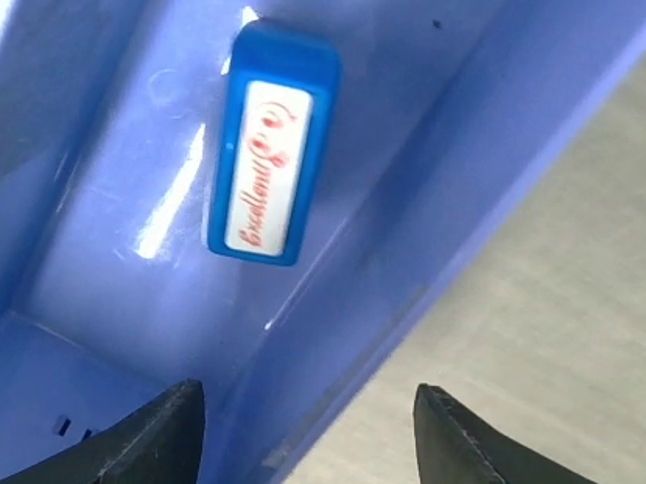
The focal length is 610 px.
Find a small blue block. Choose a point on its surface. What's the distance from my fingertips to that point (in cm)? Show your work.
Where the fingertips would meet: pixel (305, 396), depth ≈ 14.9 cm
Small blue block: pixel (285, 73), depth ≈ 12.5 cm
Forward = object depth − fingertip depth = 12.5 − 14.9 = -2.4 cm
Right of the fingertips ≈ -0.4 cm
Down from the fingertips ≈ -6.9 cm
Total distance = √(forward² + right² + down²) = √((-2.4)² + (-0.4)² + (-6.9)²) = 7.3 cm
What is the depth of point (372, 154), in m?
0.156
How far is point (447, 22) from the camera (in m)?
0.141
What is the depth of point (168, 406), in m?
0.124
